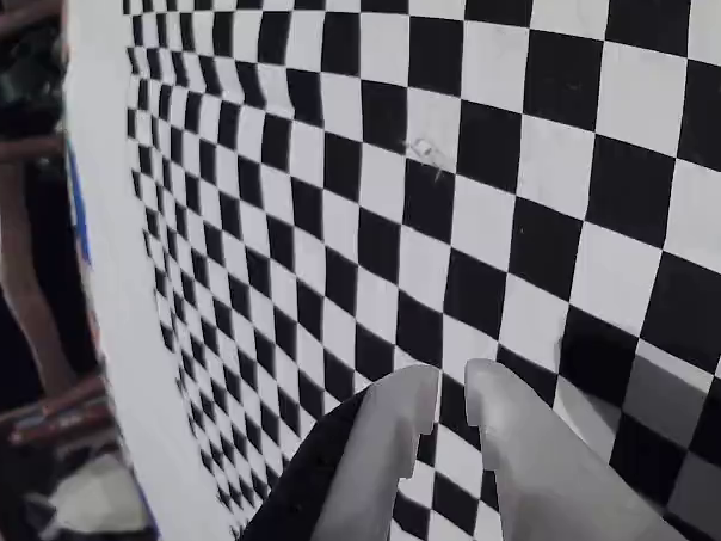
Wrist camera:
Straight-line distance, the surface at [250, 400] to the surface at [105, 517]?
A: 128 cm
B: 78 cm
A: 128 cm

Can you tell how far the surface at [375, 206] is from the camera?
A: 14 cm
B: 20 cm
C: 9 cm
B: 20 cm

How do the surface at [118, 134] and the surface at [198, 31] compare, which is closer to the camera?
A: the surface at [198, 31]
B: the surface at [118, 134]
A: the surface at [198, 31]

